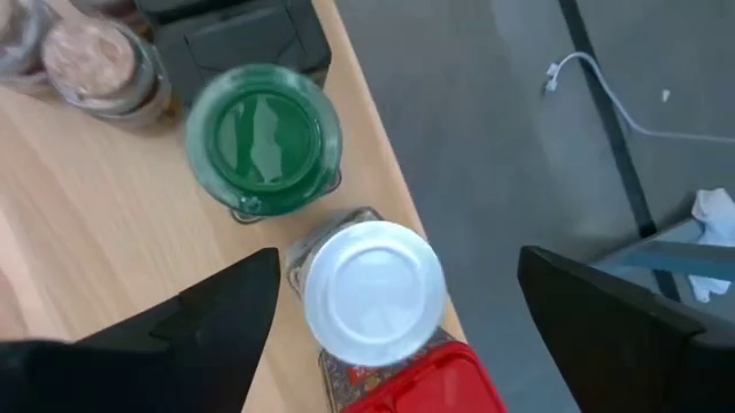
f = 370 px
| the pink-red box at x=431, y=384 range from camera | 14.4 cm |
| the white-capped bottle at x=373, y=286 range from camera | 11.3 cm |
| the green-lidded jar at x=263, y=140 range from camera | 10.7 cm |
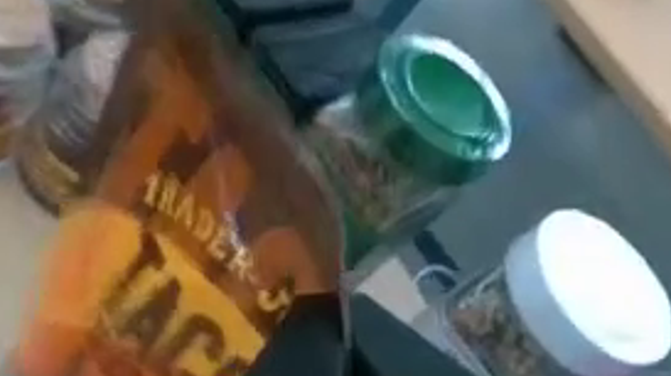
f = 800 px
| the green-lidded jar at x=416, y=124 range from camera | 20.7 cm |
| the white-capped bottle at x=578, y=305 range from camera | 20.3 cm |
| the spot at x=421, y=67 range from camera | 21.9 cm |
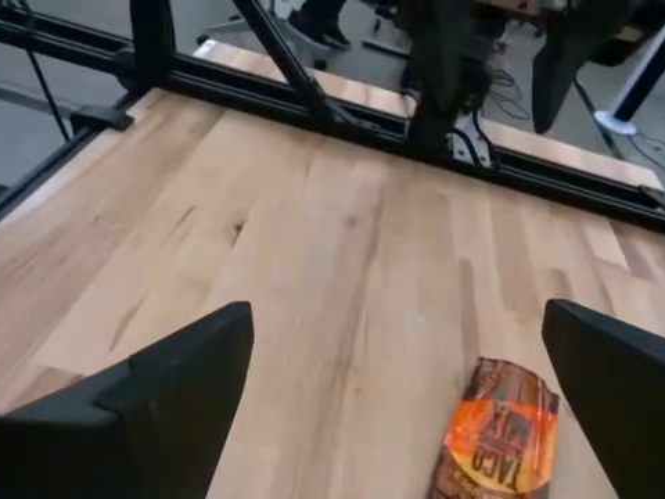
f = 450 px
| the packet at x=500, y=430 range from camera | 32.2 cm |
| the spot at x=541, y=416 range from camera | 33.0 cm |
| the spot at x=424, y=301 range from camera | 41.5 cm |
